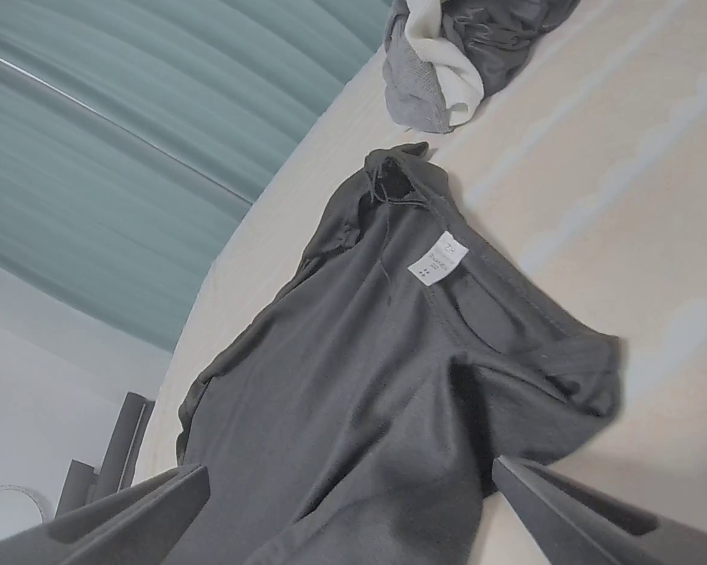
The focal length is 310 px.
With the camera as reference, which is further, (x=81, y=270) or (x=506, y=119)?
(x=81, y=270)

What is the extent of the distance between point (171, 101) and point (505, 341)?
5.771 ft

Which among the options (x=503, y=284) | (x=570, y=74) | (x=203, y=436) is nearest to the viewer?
(x=503, y=284)

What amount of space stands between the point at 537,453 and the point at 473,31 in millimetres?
307

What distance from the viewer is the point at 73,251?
5.649ft

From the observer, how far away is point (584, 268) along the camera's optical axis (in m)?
0.12

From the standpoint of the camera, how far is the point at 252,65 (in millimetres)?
1250

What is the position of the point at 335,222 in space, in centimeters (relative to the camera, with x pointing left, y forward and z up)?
(1.7, 30.3, 5.8)

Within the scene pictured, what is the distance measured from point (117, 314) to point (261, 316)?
2.47 metres

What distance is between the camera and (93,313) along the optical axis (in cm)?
208.4

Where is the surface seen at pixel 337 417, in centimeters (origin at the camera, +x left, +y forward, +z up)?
(1.1, 19.6, -8.9)

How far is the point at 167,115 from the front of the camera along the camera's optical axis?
133.2 centimetres

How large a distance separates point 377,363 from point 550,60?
0.28 metres

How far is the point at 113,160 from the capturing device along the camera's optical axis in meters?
1.42

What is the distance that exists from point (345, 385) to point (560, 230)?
0.16 meters

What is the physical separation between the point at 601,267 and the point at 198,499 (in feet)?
0.56

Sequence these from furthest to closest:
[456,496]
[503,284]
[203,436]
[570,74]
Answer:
[203,436], [570,74], [503,284], [456,496]

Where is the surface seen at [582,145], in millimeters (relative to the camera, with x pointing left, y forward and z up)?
(-128, 147, 79)

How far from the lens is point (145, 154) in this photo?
143.4 centimetres

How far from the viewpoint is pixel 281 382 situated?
0.929 ft

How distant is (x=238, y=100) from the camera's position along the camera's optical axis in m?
1.34

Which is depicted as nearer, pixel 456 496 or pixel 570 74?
pixel 456 496

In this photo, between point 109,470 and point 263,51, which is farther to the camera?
point 109,470
